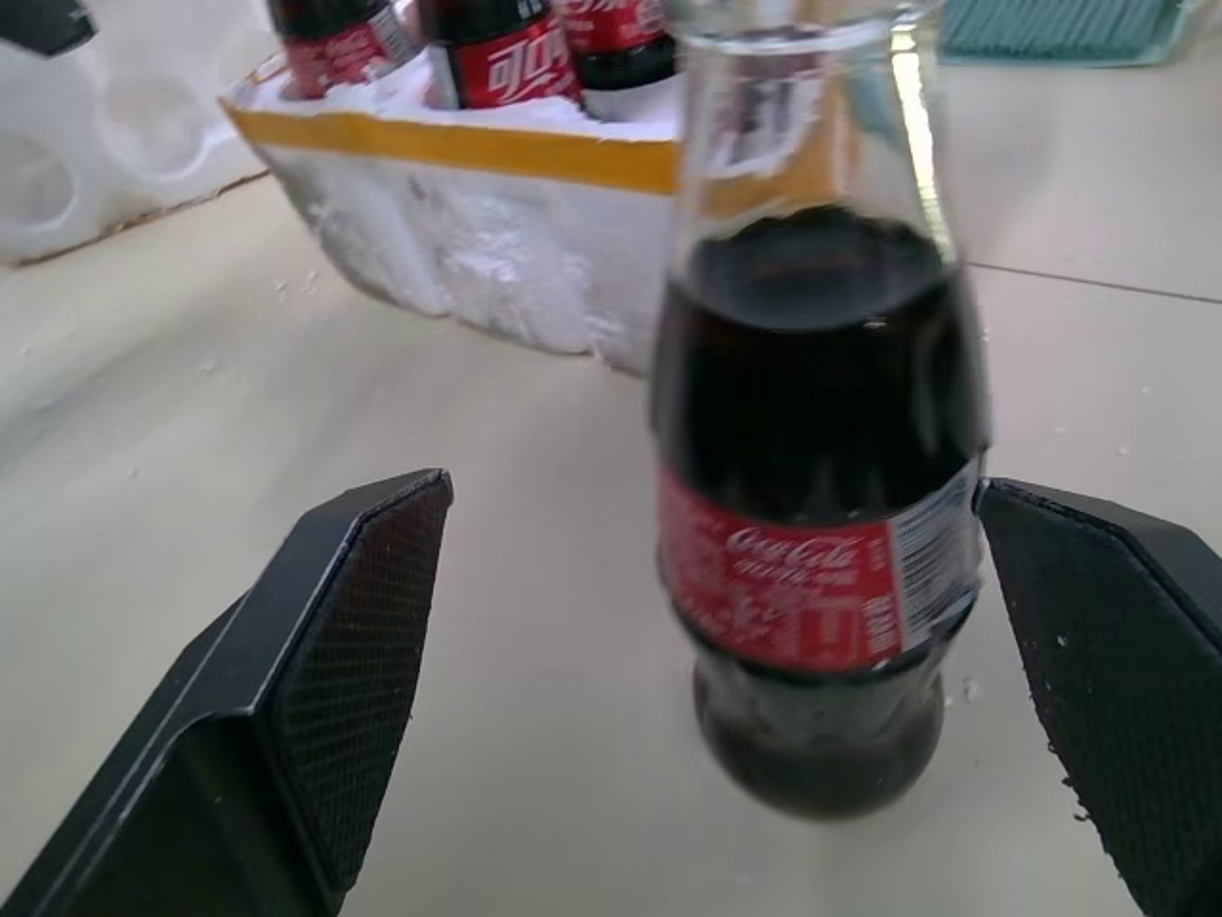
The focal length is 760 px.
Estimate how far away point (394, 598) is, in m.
0.080
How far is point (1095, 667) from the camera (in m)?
0.076
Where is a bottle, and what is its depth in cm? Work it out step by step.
Position in the image: (499, 52)
Opposite edges: (431, 56), (566, 45)
Apparent size = sqrt((566 - 431)^2 + (56 - 45)^2) = 135 px
Physical size ≈ 4.7 cm
Depth = focal length * physical size / apparent size = 760 * 4.7 / 135 = 26.5 cm
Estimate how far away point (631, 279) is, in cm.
24.9
